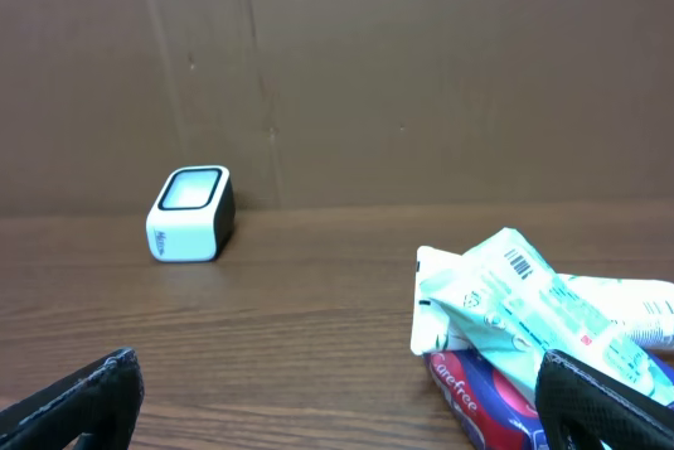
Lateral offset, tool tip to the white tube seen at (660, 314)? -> 216 mm right
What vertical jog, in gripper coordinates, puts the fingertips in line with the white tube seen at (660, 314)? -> 97 mm down
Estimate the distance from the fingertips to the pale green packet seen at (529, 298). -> 192 mm
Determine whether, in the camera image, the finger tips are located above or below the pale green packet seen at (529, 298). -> below
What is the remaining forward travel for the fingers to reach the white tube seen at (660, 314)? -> 150 mm
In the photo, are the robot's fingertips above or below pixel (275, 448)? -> above
